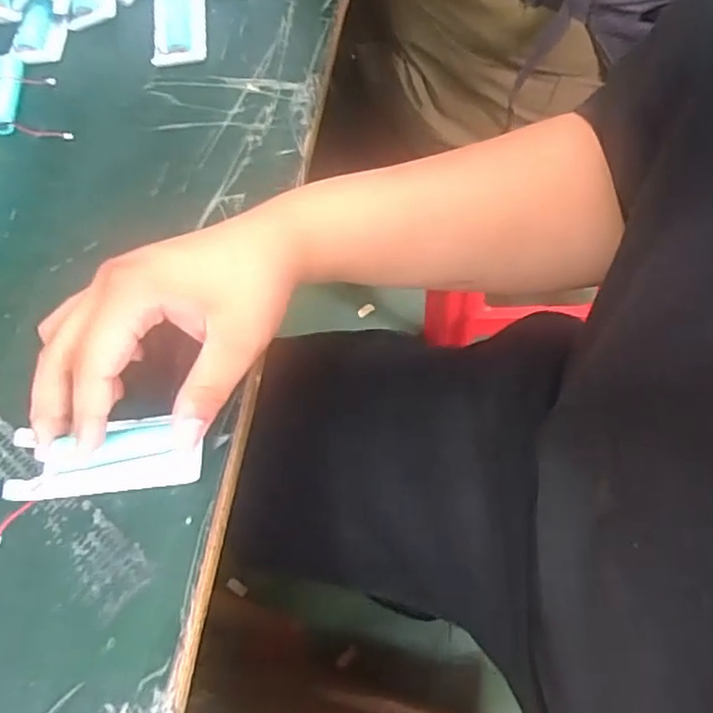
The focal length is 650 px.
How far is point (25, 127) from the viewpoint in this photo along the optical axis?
0.51 metres

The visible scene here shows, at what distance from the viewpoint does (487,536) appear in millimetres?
440

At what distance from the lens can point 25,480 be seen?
37.9cm

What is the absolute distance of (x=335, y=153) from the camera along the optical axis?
30.14 inches

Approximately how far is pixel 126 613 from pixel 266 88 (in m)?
0.36

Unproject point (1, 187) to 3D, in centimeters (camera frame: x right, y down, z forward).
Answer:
(-24.6, -12.1, 48.4)

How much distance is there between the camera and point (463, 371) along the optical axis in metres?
0.49

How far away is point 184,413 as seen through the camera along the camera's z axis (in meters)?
0.35

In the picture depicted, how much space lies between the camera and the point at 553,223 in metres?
0.40

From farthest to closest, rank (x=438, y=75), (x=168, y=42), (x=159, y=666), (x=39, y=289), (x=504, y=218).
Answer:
(x=438, y=75) → (x=168, y=42) → (x=39, y=289) → (x=504, y=218) → (x=159, y=666)

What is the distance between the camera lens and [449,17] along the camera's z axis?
58.9 cm

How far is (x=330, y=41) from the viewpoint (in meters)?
0.50

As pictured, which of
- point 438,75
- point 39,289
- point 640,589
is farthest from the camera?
point 438,75

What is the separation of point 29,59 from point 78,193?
0.15 metres

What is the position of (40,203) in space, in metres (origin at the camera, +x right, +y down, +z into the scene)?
(-0.215, -0.109, 0.474)

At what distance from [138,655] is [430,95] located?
0.55m

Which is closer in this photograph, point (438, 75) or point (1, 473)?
point (1, 473)

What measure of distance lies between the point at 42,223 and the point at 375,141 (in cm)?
41.5

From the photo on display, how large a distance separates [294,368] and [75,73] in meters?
0.29

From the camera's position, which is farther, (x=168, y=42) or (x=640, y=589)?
(x=168, y=42)

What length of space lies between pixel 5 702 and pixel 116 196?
30.5 cm

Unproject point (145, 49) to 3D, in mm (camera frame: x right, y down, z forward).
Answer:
(-162, -244, 522)

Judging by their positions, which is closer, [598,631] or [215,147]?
[598,631]
